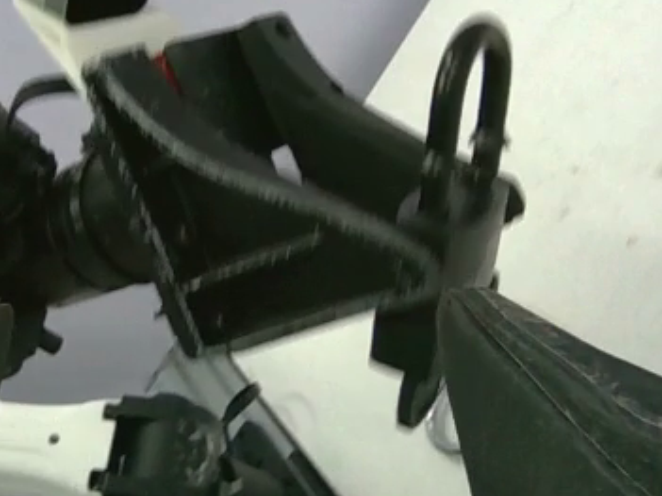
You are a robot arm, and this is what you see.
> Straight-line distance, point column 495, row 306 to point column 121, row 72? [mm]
157 millimetres
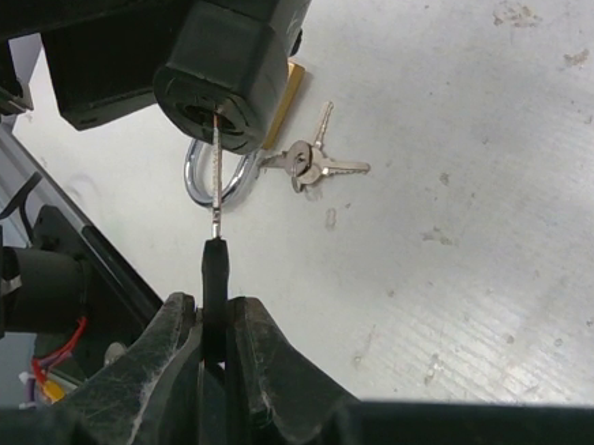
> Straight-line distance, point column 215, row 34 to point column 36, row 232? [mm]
439 millimetres
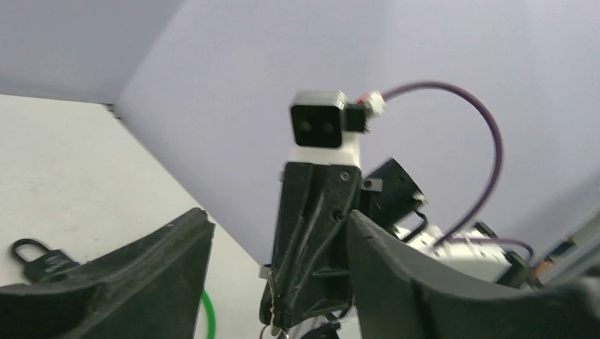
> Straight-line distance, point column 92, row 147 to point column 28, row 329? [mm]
768 millimetres
